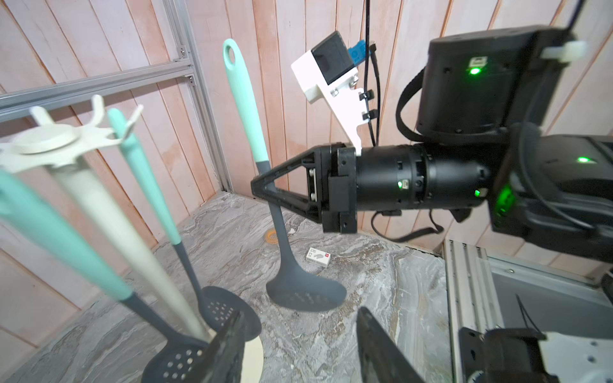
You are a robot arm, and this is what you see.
**What lateral and vertical jog brings the TCP onto the line toward the held skimmer at pixel x=246, y=108?
A: right by 4.8 centimeters, up by 6.7 centimeters B: left by 4.8 centimeters, down by 6.7 centimeters C: right by 4.8 centimeters, down by 6.7 centimeters D: left by 4.8 centimeters, up by 6.7 centimeters**
D

**am i left of the small white box at pixel x=318, y=257
A: Yes B: No**
A

**distance from camera to the held skimmer at pixel x=246, y=108?
A: 27.4 centimeters B: 18.8 centimeters**
B

**Is the small white box at pixel x=318, y=257 beyond where the jaws end up after a 66 centimeters advance along their pointing direction?
A: No B: Yes**
A

